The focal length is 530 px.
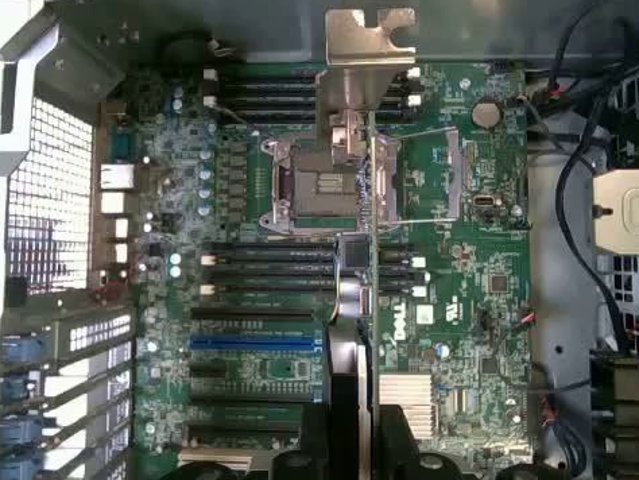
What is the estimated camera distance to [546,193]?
38.6 centimetres

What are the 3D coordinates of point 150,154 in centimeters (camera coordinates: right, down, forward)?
(-12.8, -6.5, 39.6)

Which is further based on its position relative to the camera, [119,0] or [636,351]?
[636,351]

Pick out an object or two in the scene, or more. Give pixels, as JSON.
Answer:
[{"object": "gpu", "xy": [352, 282]}]

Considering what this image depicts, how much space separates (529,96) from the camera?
1.270 ft

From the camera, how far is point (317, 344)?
378 millimetres

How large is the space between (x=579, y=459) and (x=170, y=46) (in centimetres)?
39.6

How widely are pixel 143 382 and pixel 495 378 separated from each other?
25.3cm

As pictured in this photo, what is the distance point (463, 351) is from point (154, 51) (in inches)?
12.09

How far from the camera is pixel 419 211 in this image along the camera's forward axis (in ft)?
1.251

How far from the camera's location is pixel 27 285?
270mm

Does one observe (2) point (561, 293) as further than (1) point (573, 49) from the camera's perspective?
Yes

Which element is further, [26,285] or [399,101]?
[399,101]

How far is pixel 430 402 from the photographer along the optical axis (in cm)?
37.2

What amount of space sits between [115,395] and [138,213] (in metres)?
0.129

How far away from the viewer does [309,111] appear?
0.390m

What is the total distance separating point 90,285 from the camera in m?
0.357

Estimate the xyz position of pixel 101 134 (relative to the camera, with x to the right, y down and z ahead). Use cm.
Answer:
(-15.6, -7.6, 37.2)
